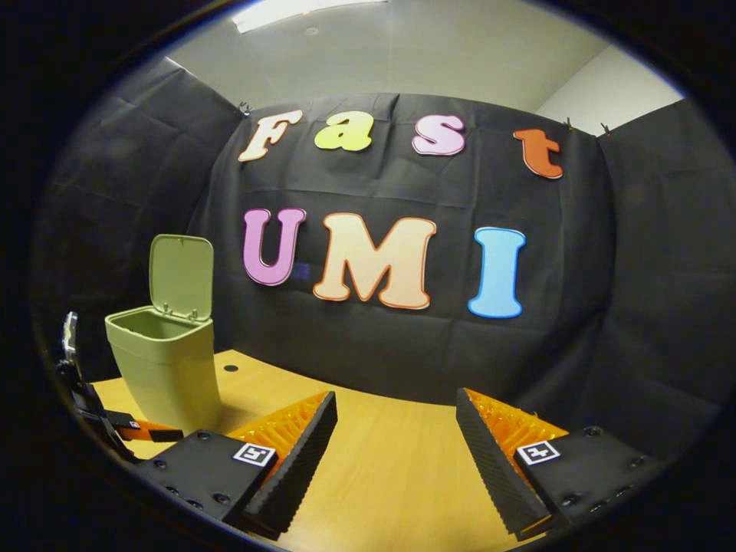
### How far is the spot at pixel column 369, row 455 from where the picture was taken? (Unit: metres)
0.42 metres

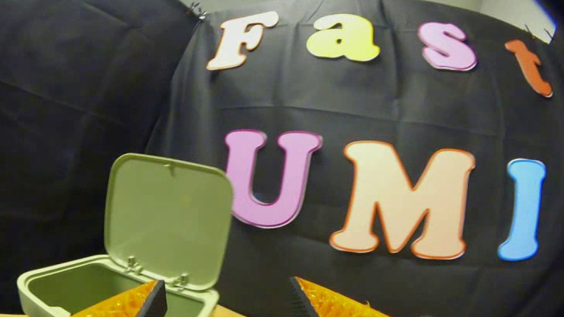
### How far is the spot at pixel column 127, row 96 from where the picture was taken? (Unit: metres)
0.80 metres

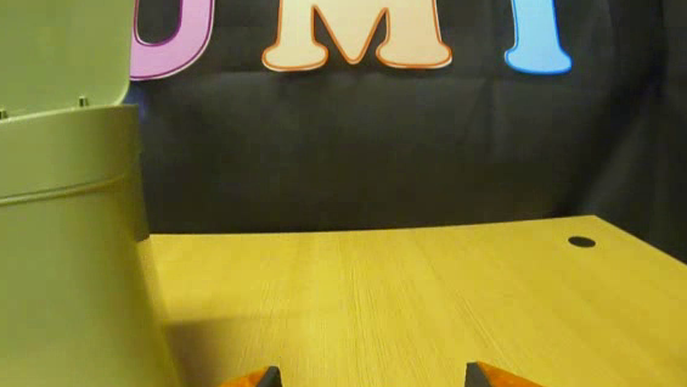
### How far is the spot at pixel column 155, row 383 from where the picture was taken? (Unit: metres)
0.23 metres

